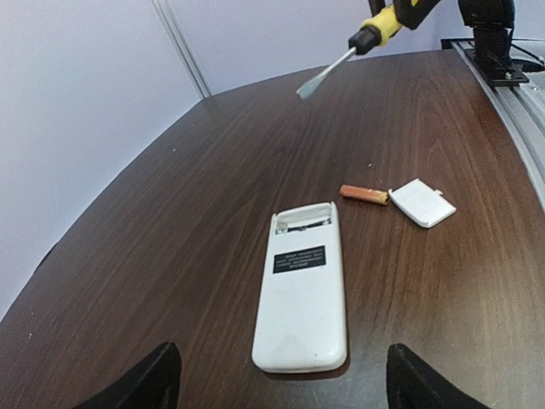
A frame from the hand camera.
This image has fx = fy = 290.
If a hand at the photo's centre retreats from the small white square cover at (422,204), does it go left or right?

left

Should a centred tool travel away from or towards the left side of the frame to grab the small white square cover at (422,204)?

away from

